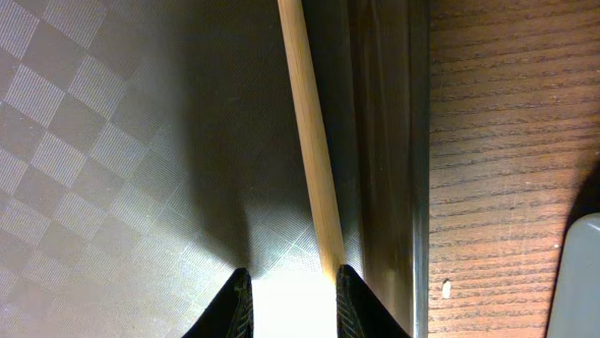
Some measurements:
Depth of point column 485, row 164 from the viewer? A rough figure will do.
Answer:
9 cm
Let me know the depth of point column 131, row 79. A rough figure will do.
Answer:
9 cm
Under 20 cm from the camera, point column 16, row 298? Write 1 for yes and 0 for no.
Answer:
1
If you measured straight from point column 444, row 65 to point column 310, row 176 with a ruler, what would you get? A rough figure will do.
Answer:
4 cm
Is distance camera to point column 310, row 176 smaller than 6 cm? Write 1 for yes and 0 for no.
Answer:
0
Point column 551, row 145 is how far from point column 16, row 298? A rough figure will do.
Answer:
17 cm
how far point column 131, row 79 from point column 485, row 164
A rough figure will do.
Answer:
10 cm
Say the depth of point column 444, row 65. A rough figure will do.
Answer:
8 cm
